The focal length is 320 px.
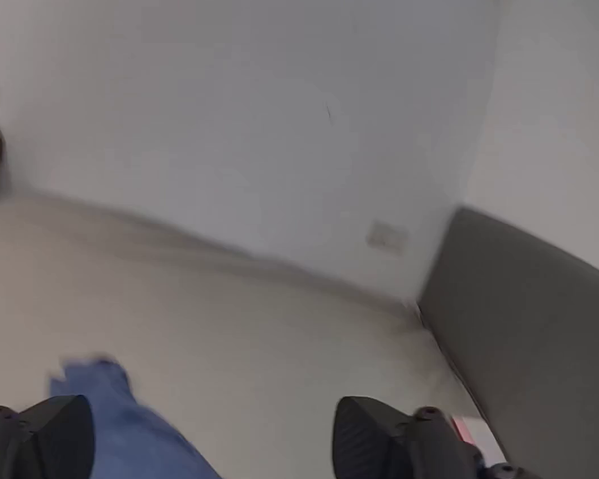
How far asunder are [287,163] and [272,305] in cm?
59.1

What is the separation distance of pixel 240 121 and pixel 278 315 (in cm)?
78.3

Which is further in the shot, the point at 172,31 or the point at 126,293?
the point at 172,31

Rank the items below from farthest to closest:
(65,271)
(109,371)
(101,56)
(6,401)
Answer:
(101,56) → (65,271) → (109,371) → (6,401)

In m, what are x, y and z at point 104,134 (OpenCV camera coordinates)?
(-0.849, -0.499, 1.207)

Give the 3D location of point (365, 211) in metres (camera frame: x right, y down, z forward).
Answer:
(0.282, -0.118, 1.366)

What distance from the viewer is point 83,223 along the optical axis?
42.81 inches

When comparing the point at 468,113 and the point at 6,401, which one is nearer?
the point at 6,401

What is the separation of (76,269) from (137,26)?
1.09m

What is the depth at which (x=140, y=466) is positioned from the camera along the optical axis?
36.0cm

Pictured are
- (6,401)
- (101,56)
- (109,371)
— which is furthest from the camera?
(101,56)

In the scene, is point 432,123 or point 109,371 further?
point 432,123

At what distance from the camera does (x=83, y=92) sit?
1141 mm

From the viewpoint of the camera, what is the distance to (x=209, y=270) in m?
1.12

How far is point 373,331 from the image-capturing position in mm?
1111

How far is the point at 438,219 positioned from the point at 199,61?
1.22 metres

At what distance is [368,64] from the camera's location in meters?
1.21

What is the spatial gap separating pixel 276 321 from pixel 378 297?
0.66 m

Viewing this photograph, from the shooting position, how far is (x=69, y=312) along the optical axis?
610mm

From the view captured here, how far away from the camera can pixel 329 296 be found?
4.142 ft

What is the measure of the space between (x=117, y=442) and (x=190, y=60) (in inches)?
52.84

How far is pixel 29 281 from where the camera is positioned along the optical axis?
24.94 inches

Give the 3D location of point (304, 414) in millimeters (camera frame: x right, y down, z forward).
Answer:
(26, 365, 614)
